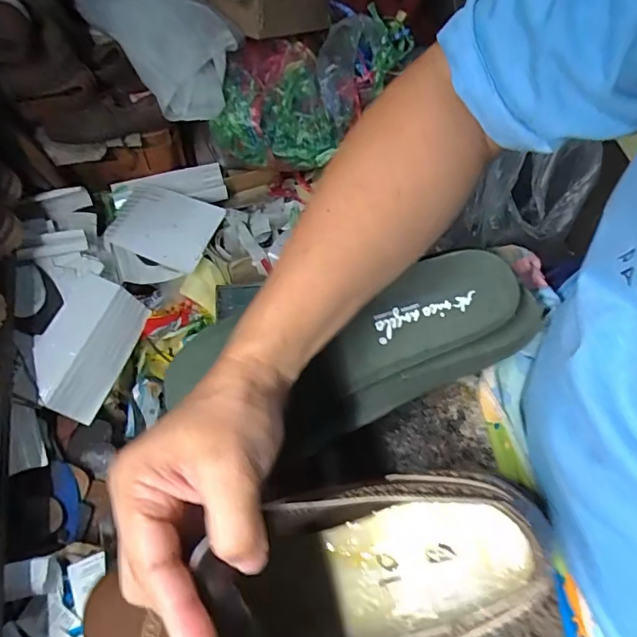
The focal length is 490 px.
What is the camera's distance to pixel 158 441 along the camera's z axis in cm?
23.0

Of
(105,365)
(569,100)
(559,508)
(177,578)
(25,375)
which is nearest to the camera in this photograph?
(177,578)

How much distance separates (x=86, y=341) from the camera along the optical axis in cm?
76.7

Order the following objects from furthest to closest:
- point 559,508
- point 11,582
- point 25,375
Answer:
point 25,375, point 11,582, point 559,508

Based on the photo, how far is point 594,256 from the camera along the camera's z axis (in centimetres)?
28.8

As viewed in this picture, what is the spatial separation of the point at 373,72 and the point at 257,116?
0.677 feet

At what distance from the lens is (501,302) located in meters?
0.34

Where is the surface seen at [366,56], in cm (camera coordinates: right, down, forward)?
(8.0, -43.3, 80.1)

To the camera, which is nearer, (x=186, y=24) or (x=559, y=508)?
(x=559, y=508)

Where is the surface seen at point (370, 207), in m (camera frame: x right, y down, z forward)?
(0.030, -0.063, 0.278)

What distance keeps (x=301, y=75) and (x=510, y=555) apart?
2.629ft

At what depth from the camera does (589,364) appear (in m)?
0.26

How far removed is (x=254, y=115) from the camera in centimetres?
82.1

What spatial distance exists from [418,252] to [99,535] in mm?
683

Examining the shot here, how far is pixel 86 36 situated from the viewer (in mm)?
800

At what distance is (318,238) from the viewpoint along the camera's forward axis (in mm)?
283

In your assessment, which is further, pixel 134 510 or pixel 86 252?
pixel 86 252

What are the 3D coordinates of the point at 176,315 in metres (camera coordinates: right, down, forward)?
(-0.249, -0.006, 0.850)

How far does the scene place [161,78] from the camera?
2.471 feet

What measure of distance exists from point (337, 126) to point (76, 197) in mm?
460

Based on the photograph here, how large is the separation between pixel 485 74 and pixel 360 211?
9.9 cm

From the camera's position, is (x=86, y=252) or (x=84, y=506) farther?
(x=86, y=252)

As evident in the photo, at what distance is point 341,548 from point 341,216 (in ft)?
0.68
